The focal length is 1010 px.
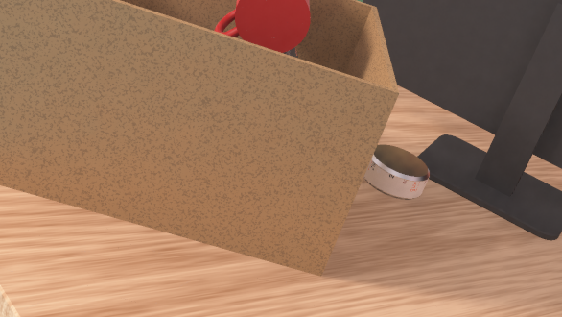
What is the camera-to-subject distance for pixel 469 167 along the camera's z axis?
1.424 meters

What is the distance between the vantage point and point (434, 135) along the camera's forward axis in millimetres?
1513

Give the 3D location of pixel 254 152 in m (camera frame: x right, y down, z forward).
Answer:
(-0.026, -0.006, 0.996)

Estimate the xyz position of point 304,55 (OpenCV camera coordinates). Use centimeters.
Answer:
(2.8, -12.4, 122.1)

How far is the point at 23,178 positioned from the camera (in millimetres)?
1010

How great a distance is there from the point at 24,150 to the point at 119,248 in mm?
133

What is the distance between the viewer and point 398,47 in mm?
1419

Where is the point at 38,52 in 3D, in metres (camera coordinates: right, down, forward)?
(-0.224, -0.098, 0.950)

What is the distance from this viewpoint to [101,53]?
0.950 metres

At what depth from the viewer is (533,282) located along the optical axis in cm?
120.8

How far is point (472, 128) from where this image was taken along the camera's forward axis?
1595mm

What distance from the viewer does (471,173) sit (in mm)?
1409

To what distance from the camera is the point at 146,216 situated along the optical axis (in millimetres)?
1029
